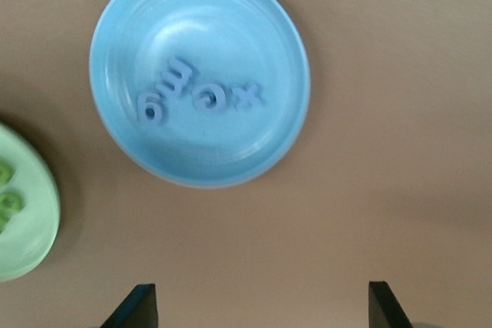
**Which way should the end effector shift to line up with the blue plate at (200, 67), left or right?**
The answer is left.

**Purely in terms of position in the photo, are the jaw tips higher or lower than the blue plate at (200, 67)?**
The jaw tips are lower in the photo.

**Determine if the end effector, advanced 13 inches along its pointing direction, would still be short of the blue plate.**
Nope

